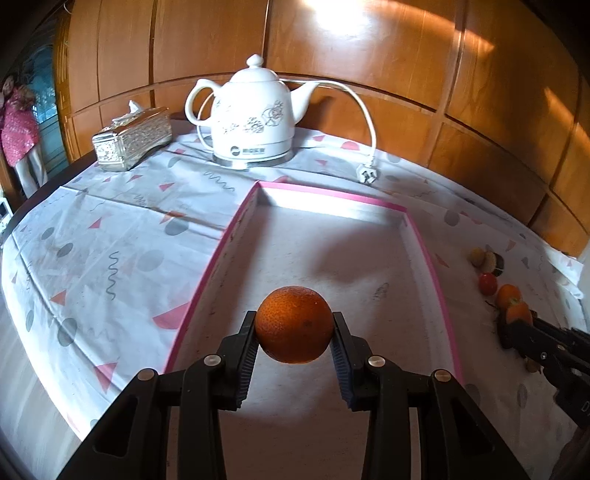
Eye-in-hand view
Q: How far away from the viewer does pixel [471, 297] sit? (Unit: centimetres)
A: It's about 20.6 centimetres away.
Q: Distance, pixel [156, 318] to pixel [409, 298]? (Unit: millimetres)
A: I get 223 millimetres.
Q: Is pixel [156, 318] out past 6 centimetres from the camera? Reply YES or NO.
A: YES
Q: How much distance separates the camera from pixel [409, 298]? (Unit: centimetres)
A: Pixel [409, 298] sits about 19.0 centimetres away.
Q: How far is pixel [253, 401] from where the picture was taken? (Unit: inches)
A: Close to 4.7 inches.
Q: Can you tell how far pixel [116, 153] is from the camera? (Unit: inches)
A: Depth: 12.4 inches.
